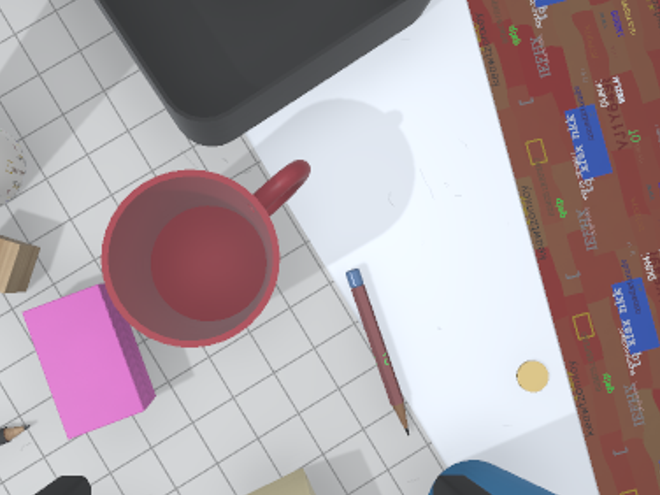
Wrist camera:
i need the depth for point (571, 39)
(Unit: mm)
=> Approx. 1267 mm
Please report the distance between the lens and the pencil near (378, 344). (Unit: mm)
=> Approx. 327 mm
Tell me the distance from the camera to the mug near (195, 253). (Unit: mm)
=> Approx. 317 mm
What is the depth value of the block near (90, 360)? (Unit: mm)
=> Approx. 274 mm
